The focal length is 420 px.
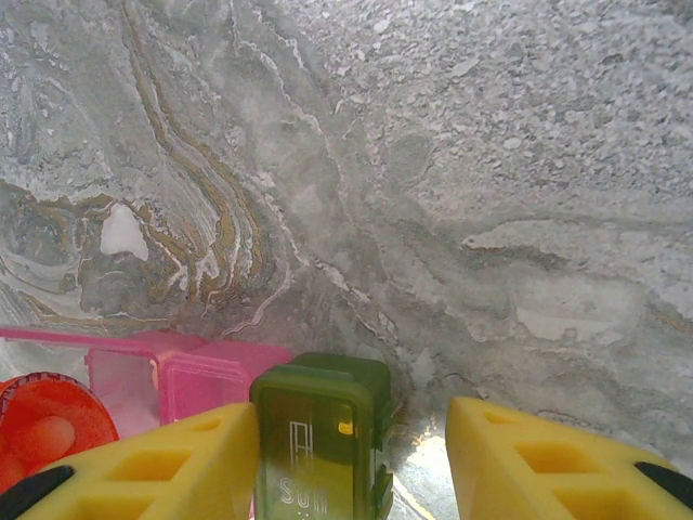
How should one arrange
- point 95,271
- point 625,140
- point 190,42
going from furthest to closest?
point 95,271, point 190,42, point 625,140

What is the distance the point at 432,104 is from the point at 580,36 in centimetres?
3.2

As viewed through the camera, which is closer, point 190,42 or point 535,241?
point 535,241

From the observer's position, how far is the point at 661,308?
0.086m

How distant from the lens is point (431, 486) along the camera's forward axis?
0.353 feet

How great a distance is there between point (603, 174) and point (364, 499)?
8.5 centimetres

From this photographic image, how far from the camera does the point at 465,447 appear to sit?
0.081 metres

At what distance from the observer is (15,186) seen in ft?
0.514

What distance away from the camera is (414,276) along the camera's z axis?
10.4cm

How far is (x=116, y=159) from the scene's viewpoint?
0.137 meters

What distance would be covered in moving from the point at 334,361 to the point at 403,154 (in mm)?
54

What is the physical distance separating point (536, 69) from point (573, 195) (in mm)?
28

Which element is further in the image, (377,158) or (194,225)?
(194,225)

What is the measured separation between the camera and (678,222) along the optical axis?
8.3 centimetres

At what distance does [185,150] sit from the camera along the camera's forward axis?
12.6cm

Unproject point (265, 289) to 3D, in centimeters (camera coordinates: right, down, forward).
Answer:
(-2.3, 0.8, 12.0)

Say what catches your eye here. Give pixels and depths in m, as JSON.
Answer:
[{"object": "green box", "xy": [319, 412], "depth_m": 0.088}]

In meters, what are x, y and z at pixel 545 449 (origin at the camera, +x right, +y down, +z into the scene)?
(0.033, 0.032, 0.071)
